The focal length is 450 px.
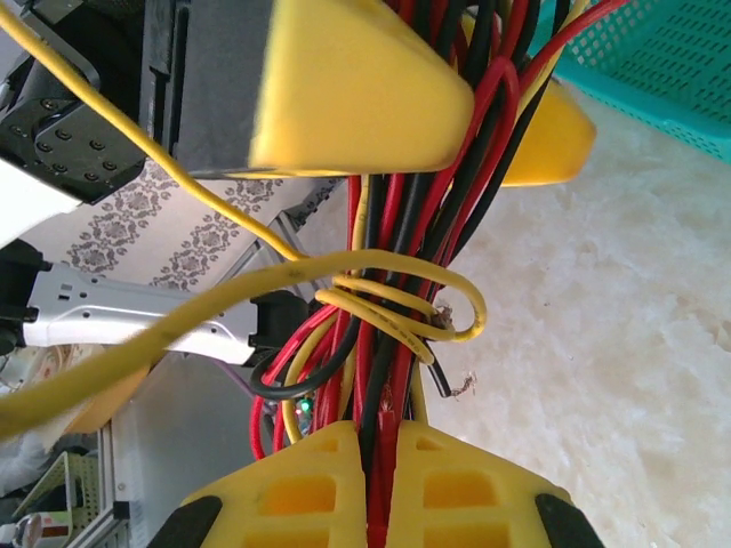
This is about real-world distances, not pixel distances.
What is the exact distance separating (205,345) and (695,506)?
1.400 ft

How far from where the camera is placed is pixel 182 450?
2.340ft

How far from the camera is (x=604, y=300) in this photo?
41.4 centimetres

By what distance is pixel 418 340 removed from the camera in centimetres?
9.1

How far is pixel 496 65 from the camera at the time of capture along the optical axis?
0.085 meters

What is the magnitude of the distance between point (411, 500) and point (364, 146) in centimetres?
5.7

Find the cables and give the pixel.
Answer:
(394,331)

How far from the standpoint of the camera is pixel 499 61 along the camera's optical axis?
3.35 inches

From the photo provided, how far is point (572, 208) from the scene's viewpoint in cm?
46.6

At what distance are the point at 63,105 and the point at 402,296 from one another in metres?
0.191

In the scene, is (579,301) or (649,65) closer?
(579,301)

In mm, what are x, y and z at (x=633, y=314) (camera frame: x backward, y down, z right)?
(-395, 32, 237)

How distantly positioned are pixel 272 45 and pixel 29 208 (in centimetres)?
24.6

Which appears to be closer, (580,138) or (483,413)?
(580,138)

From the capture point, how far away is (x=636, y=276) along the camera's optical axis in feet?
1.326

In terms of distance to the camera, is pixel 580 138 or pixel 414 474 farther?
pixel 580 138

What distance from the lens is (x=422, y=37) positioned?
0.085 m

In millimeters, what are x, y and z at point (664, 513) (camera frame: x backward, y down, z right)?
(-333, 176, 223)
